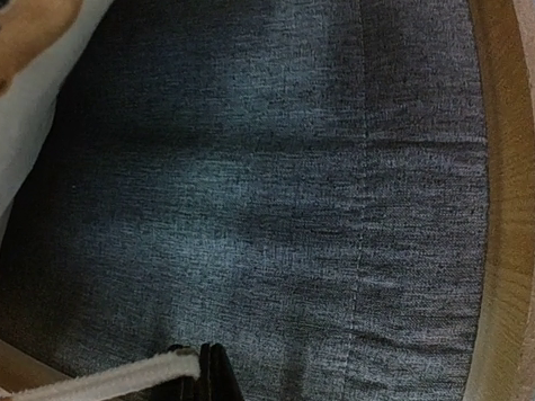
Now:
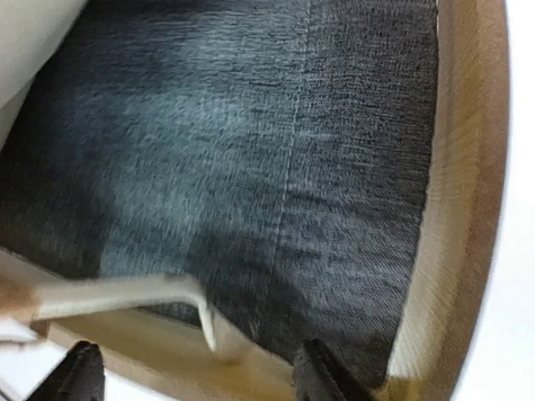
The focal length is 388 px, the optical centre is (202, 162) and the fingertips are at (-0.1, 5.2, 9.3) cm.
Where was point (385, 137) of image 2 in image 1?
[443, 283]
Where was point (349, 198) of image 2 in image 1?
[412, 339]
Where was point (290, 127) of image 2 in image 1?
[353, 273]
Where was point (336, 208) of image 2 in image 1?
[400, 348]
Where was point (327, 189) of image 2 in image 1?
[391, 332]
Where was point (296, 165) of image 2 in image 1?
[361, 308]
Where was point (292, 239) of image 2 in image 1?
[360, 372]
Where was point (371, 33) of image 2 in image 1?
[429, 181]
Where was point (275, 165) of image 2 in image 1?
[340, 307]
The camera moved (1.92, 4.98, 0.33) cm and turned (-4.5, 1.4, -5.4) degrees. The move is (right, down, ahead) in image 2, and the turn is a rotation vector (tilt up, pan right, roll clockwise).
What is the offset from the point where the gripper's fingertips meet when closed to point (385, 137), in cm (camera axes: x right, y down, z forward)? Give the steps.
Same point in image 1: (443, 283)
Lens distortion: too large to triangulate
Depth by eye: about 11.8 cm
Right of the camera: about 6.0 cm
Down from the camera: about -0.8 cm
Offset = (right, down, depth) - fingertips = (6.0, -0.8, 11.8) - (-0.1, 5.2, 9.3) = (6.1, -6.0, 2.5) cm
Would closing now pinch that exact spot? no
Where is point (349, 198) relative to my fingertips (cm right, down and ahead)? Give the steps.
Same point in image 1: (412, 339)
Lens distortion: too large to triangulate
Depth by eye: about 12.2 cm
Right of the camera: about 4.9 cm
Down from the camera: about 1.2 cm
Offset = (right, down, depth) - fingertips = (4.9, 1.2, 12.2) - (-0.1, 5.2, 9.3) = (5.0, -4.0, 2.9) cm
Would closing now pinch that exact spot? no
